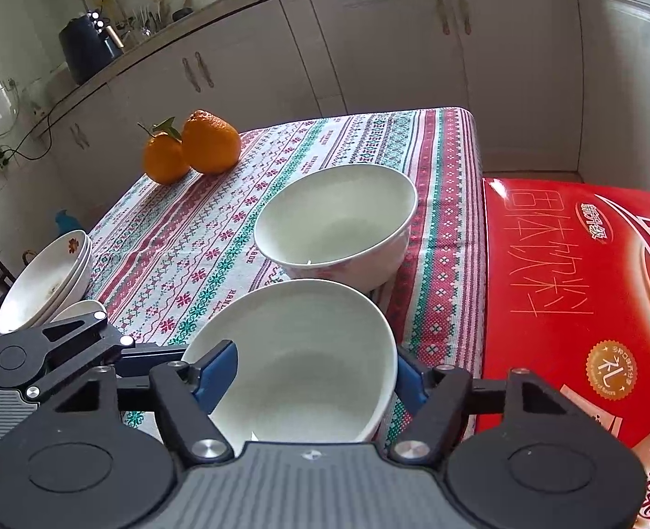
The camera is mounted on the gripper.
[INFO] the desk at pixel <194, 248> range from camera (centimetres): 34.2
